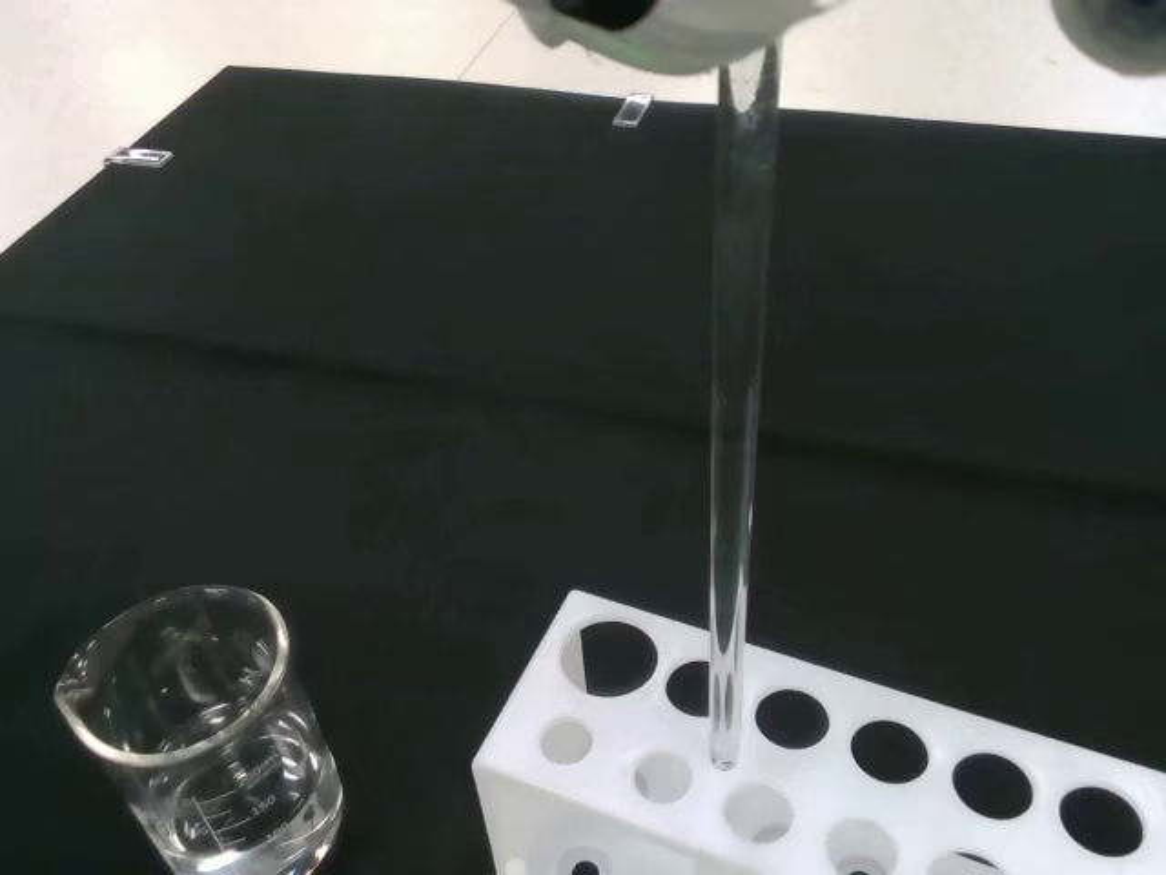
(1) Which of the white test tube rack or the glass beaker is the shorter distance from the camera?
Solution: Comparing the white test tube rack and the glass beaker, the smaller distance from the camera belongs to the white test tube rack.
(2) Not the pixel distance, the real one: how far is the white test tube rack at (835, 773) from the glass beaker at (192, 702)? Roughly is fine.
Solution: The straight-line distance between the white test tube rack at (835, 773) and the glass beaker at (192, 702) is 0.22 m.
